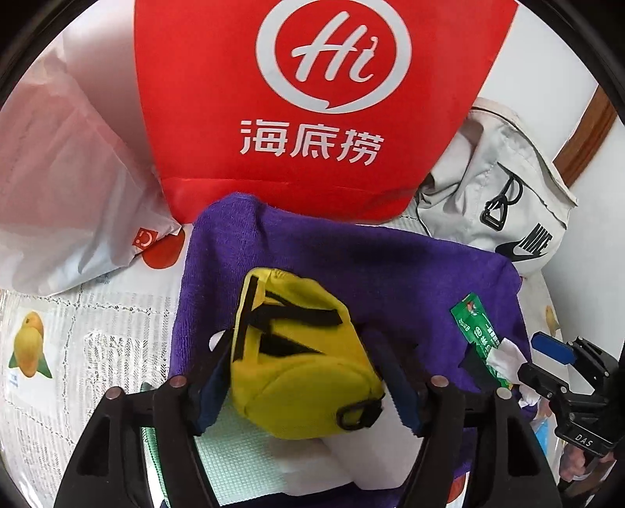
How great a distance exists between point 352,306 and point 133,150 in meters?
0.216

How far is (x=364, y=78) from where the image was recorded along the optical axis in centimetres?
10.1

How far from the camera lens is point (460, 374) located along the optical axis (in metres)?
0.172

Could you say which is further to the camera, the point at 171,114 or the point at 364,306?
the point at 364,306

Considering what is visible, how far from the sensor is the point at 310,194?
0.182m

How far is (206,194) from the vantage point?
168mm

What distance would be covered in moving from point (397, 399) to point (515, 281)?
26.4cm

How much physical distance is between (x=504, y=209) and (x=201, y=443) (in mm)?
311

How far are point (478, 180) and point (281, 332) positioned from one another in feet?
0.776

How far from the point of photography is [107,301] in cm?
14.3

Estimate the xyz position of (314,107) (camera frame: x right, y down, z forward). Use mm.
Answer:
(3, -97, 118)

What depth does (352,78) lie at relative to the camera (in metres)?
0.102

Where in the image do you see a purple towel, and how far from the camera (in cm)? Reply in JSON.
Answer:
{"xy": [351, 266], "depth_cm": 19.8}

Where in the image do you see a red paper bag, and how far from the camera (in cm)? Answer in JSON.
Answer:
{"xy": [312, 98], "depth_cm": 11.2}

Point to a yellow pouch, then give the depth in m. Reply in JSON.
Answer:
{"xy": [304, 375], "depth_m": 0.077}

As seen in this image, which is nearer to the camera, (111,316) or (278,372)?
(278,372)

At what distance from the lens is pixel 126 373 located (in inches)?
4.88

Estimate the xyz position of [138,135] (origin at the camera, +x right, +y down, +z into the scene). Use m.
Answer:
(-0.126, -0.101, 0.123)

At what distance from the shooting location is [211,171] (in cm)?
15.1

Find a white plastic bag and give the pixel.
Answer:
(66,176)

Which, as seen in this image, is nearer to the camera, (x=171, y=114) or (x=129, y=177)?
(x=171, y=114)
